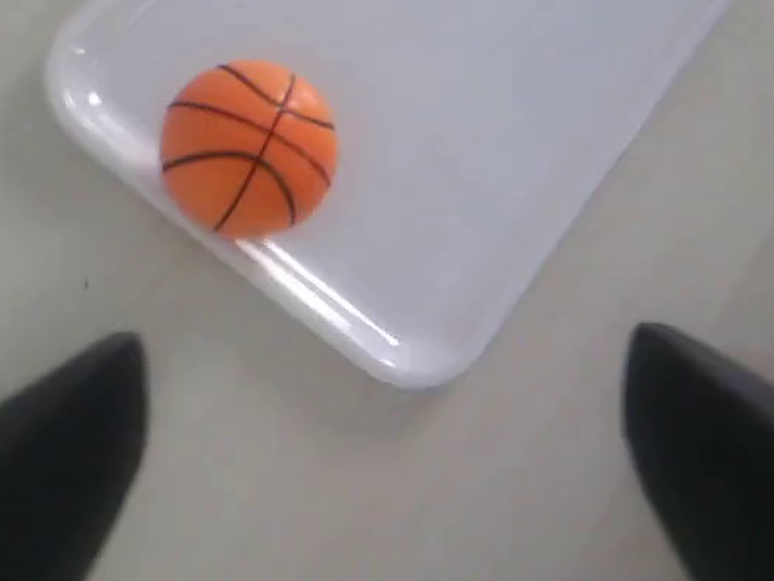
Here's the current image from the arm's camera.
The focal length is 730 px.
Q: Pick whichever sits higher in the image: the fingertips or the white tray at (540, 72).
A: the white tray at (540, 72)
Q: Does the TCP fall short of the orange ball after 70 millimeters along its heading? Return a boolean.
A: true
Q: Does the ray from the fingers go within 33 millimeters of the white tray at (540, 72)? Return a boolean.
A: false
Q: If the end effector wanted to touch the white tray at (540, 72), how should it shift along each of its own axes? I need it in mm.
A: 62 right, then 21 up, then 208 forward
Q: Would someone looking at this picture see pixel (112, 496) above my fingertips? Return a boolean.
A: false
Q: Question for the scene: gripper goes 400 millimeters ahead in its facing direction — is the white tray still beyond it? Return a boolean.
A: false
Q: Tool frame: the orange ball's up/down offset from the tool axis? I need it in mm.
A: 10 up
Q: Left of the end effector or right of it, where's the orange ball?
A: left
